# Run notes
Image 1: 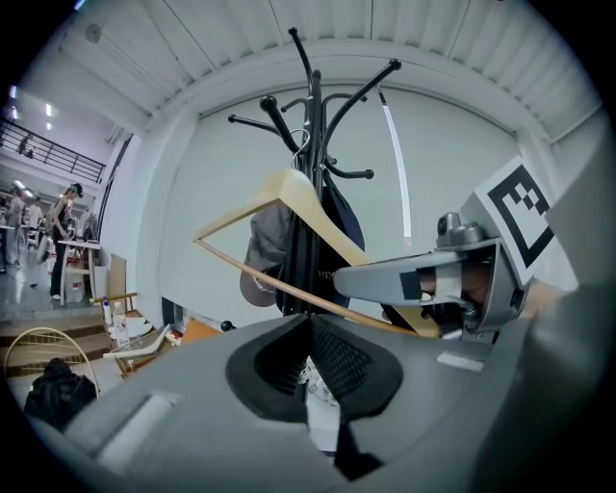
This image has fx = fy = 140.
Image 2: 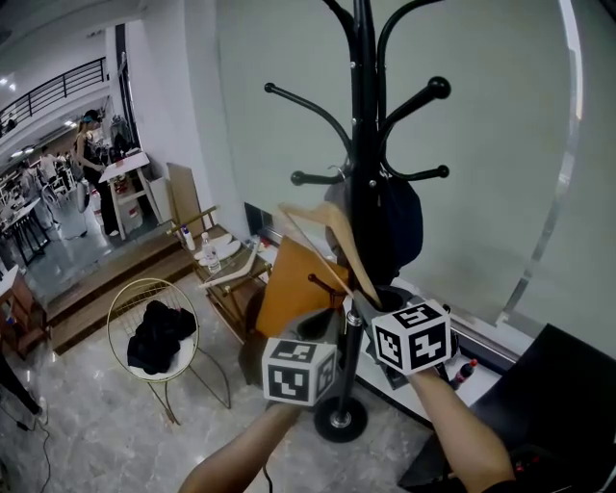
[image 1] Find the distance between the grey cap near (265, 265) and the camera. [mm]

255 mm.

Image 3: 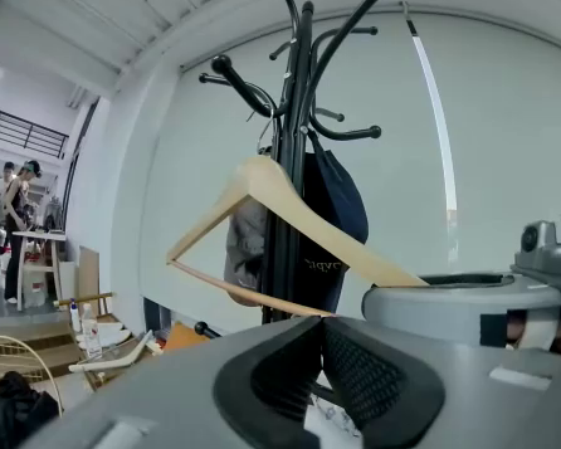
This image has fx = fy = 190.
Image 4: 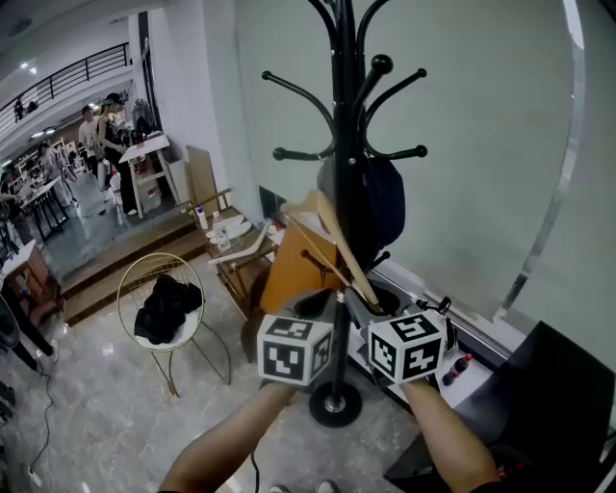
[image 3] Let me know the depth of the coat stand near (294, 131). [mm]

245 mm.

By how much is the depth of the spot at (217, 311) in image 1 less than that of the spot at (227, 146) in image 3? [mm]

216 mm.

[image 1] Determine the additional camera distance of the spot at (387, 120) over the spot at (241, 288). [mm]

372 mm.

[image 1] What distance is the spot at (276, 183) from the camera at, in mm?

184 mm.

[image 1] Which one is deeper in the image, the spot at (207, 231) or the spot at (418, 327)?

The spot at (207, 231).

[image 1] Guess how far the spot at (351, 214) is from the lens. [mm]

265 mm.

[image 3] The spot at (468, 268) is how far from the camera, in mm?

443 mm.

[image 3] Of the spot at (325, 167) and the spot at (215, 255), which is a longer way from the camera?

The spot at (215, 255).

